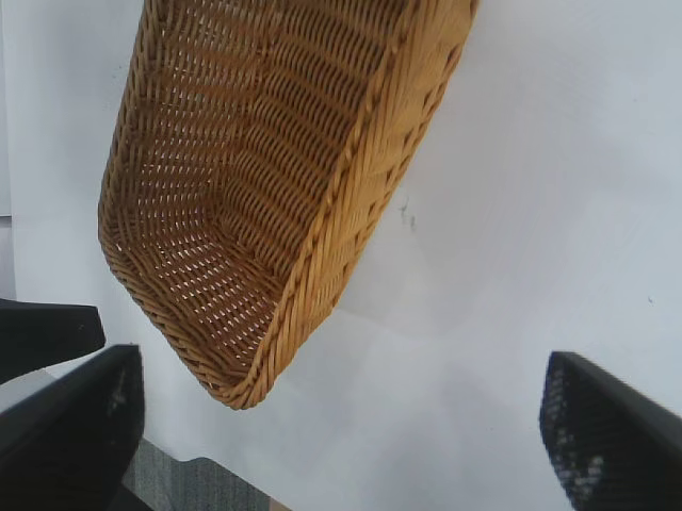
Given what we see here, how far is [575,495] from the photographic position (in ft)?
0.35

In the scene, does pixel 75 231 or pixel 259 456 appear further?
pixel 75 231

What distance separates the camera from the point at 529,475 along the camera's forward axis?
27.9 cm

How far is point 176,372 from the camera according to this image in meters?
0.46

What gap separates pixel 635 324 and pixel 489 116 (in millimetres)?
119

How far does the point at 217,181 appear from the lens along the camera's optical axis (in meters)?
0.40

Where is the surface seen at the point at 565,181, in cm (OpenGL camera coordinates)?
(10.4, 2.9, -25.8)

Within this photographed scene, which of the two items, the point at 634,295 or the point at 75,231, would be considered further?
the point at 75,231

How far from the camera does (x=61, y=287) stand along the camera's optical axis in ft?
1.87

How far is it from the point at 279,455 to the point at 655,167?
29.9 centimetres

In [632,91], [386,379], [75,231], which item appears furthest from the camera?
[75,231]

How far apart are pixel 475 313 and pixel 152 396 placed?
0.32m

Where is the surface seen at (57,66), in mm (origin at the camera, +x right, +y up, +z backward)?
(-282, 174, -540)

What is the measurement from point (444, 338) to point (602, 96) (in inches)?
5.68

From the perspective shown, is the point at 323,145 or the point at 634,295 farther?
the point at 323,145

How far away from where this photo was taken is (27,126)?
0.59 metres

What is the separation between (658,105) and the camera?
0.769ft

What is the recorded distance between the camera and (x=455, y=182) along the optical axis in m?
0.29

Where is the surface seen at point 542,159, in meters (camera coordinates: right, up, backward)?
(0.095, 0.040, -0.263)

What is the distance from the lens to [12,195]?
62.2 centimetres

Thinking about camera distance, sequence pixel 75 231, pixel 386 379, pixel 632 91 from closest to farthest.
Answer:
pixel 632 91
pixel 386 379
pixel 75 231

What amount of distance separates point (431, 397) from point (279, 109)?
20.6cm

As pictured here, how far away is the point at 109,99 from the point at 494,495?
43.6 cm
